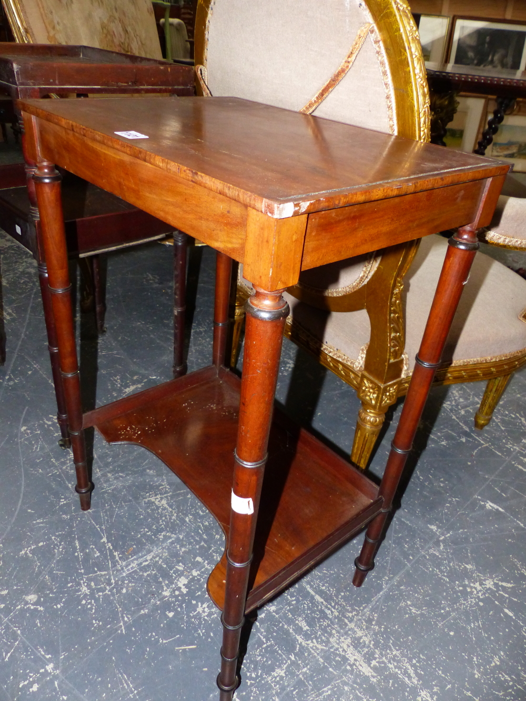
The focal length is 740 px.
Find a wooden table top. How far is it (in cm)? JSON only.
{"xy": [264, 150], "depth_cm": 95.0}
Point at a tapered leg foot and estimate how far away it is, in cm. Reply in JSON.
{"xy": [249, 457], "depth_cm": 91.7}
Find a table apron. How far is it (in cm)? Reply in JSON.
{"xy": [149, 188], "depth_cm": 92.7}
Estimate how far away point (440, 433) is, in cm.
178.2
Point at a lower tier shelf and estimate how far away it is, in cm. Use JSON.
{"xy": [206, 469], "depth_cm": 132.2}
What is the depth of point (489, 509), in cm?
155.5
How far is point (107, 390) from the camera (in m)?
1.82
